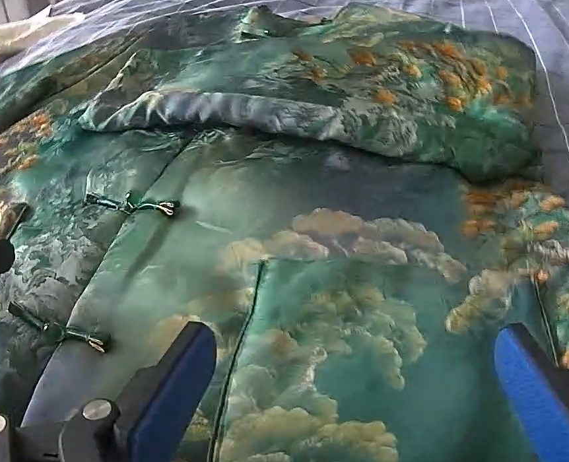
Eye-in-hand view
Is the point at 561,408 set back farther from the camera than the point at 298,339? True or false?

false

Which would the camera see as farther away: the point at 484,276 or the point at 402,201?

the point at 402,201

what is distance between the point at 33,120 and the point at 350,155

about 33.4 centimeters

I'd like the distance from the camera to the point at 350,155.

about 25.3 centimeters

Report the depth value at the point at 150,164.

about 27.6 centimeters

